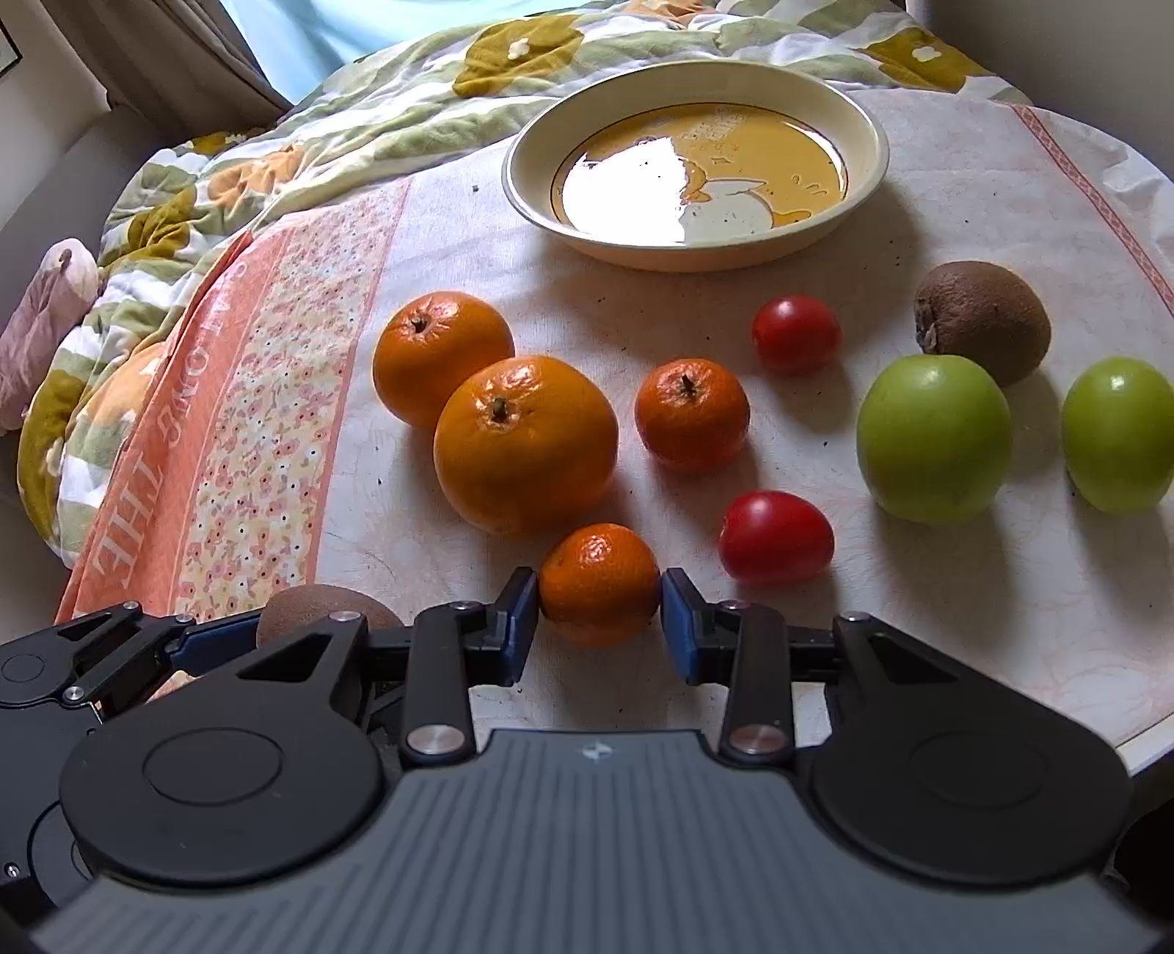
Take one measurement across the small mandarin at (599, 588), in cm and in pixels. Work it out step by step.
Physical size ≈ 3.2 cm
Edges: (599, 523), (599, 646)
Size in the image = 646 - 523 = 123 px
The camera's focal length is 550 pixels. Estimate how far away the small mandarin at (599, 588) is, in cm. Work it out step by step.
Depth = focal length · physical size / size in the image = 550 · 3.2 / 123 = 14.3 cm
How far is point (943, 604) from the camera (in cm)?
14.6
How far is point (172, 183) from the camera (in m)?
0.890
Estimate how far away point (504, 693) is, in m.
0.168
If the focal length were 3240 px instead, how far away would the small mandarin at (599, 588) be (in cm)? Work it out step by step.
Depth = focal length · physical size / size in the image = 3240 · 3.2 / 123 = 84.3 cm
